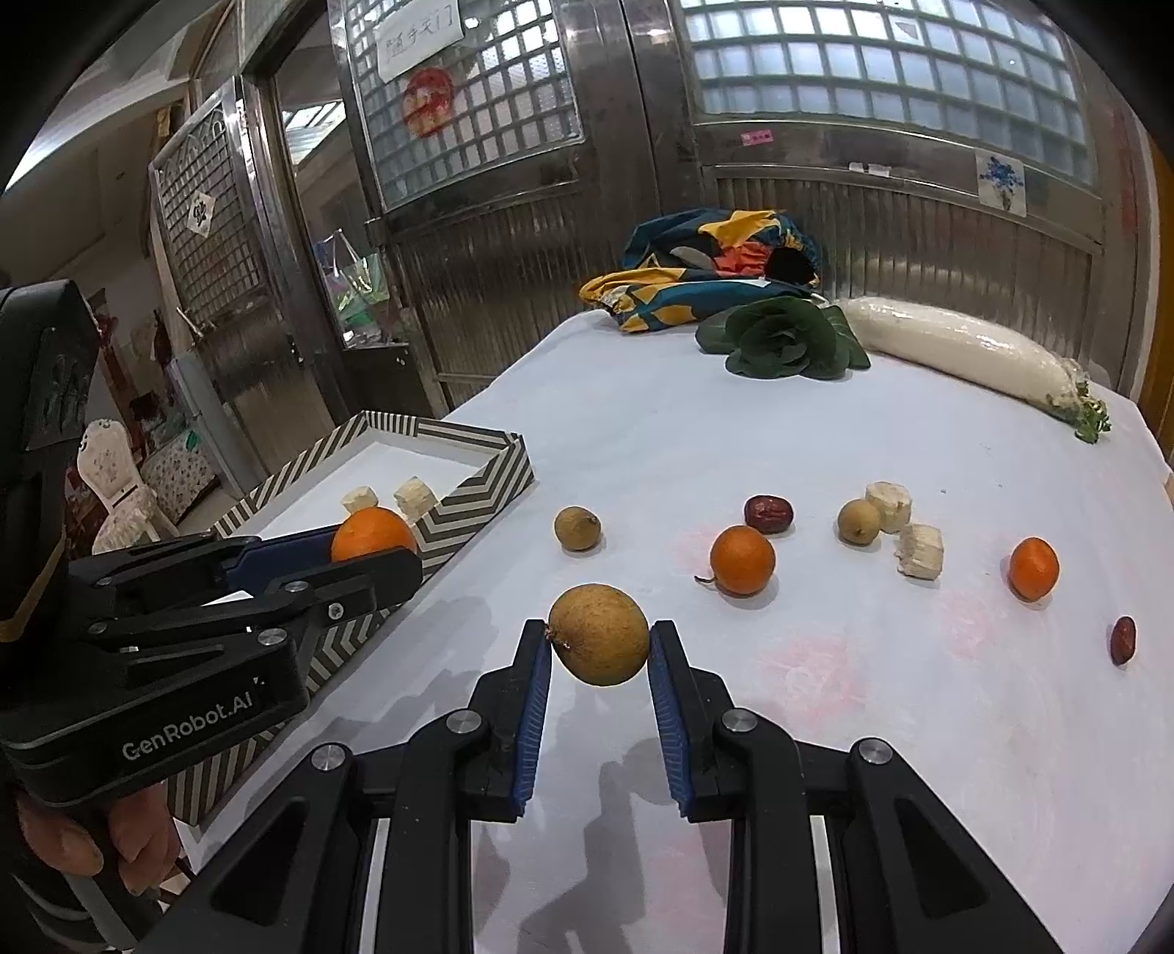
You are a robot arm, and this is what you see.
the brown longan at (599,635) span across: 2.6 cm
